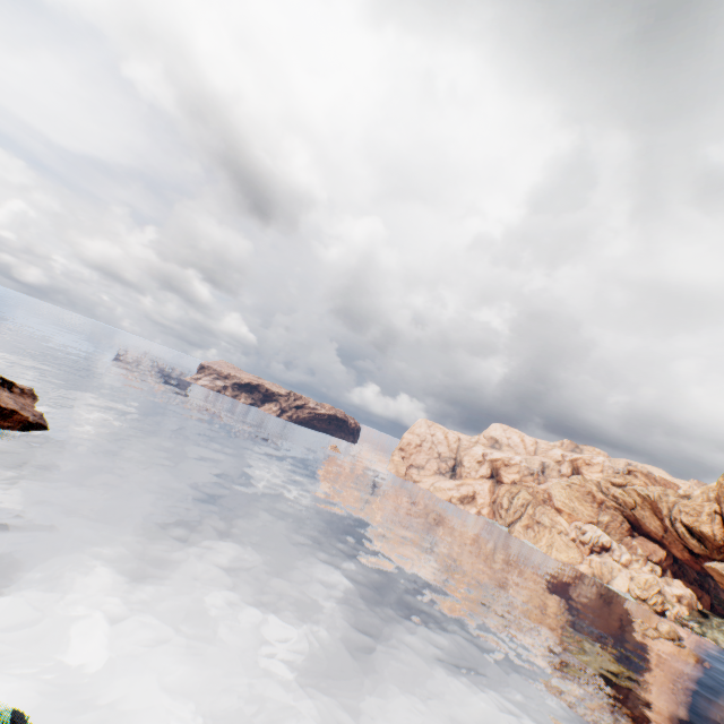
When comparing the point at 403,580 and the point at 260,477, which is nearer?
the point at 403,580

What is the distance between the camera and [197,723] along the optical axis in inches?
896

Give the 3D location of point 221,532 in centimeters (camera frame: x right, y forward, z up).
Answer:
(-1849, 4753, -2235)

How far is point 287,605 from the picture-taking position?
125 ft

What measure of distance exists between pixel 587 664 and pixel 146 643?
59069mm

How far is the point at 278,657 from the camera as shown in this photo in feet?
100

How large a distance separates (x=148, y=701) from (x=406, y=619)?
30.6 m

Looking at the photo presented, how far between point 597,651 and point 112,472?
263 ft

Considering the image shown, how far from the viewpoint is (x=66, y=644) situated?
24453 millimetres

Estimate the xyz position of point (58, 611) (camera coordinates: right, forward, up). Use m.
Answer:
(-22.35, 26.64, -18.36)

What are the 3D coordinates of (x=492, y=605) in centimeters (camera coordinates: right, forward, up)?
(2140, 5928, -3992)

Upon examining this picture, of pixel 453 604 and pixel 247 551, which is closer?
pixel 247 551

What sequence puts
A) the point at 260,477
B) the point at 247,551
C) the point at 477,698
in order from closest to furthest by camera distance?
the point at 477,698 → the point at 247,551 → the point at 260,477

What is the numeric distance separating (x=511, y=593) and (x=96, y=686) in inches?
2700

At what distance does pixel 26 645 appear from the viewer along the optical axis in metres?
23.3

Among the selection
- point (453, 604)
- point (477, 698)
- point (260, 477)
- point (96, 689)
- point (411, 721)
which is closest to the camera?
point (96, 689)

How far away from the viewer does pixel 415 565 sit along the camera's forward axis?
6331 centimetres

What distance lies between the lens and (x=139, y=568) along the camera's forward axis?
34.6 m

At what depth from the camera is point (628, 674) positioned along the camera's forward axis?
54.1m

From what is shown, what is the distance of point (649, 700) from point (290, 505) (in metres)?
58.8

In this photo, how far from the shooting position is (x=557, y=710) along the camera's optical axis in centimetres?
3862

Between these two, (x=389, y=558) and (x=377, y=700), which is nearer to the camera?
(x=377, y=700)

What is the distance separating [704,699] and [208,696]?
76784mm
